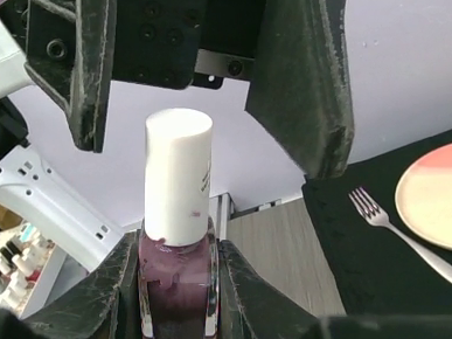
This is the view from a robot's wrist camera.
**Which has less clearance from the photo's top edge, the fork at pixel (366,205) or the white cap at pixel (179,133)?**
the white cap

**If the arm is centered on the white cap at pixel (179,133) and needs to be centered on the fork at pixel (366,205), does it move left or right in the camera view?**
right

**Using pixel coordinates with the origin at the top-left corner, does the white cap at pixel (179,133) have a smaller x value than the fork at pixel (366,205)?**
yes

